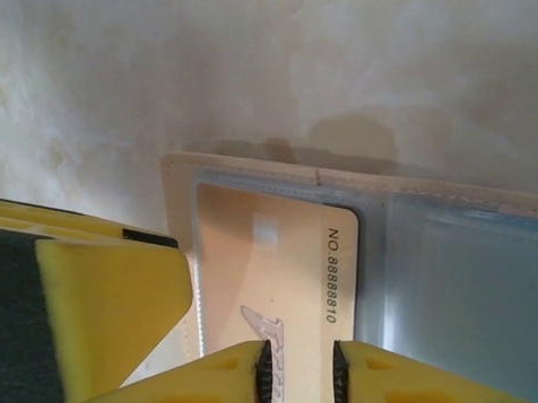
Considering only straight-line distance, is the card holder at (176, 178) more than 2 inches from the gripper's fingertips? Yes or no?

yes

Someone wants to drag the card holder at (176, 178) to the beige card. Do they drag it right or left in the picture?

right

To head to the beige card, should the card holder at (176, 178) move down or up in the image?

down

